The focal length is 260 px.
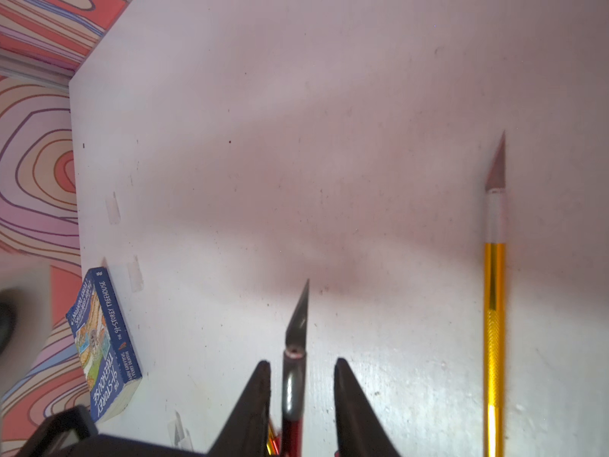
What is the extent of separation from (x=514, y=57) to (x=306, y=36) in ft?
0.399

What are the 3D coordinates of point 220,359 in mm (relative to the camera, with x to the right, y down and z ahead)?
(-83, 121, 253)

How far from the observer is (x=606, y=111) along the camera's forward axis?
9.5 cm

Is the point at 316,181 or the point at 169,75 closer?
the point at 316,181

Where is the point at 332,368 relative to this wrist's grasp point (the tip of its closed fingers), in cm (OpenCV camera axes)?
(1.9, 3.8, 7.9)

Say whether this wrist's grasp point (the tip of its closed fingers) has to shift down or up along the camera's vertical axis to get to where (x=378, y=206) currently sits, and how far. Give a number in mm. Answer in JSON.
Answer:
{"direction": "up", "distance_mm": 63}

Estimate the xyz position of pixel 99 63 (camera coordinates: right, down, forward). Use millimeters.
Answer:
(-339, -254, 421)

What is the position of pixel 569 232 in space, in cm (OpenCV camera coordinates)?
(10.6, 0.1, 10.2)

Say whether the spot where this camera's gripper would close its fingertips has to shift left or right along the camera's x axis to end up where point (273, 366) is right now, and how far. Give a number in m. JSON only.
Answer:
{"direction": "left", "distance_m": 0.025}

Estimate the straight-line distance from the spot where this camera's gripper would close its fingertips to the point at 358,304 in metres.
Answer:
0.073

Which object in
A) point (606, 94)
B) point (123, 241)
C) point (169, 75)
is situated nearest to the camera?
point (606, 94)

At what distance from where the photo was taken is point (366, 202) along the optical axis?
0.503 ft

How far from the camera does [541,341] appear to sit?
0.358 feet

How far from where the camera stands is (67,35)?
0.448m

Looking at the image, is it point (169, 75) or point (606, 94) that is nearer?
point (606, 94)

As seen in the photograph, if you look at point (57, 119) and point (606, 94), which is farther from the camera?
point (57, 119)

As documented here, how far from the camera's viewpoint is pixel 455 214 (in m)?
0.125

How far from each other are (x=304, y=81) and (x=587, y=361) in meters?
0.197

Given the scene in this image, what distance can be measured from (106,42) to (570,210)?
22.75 inches

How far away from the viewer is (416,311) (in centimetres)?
13.9

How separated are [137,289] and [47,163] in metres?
0.425

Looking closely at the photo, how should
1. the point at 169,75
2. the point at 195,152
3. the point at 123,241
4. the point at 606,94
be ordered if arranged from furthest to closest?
the point at 123,241 > the point at 169,75 > the point at 195,152 > the point at 606,94

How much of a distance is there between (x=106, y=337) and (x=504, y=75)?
1.738ft

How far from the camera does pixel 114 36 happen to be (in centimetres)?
37.8

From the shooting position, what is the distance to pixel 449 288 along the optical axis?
129 mm

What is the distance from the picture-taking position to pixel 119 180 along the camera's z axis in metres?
0.392

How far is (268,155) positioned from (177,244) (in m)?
0.166
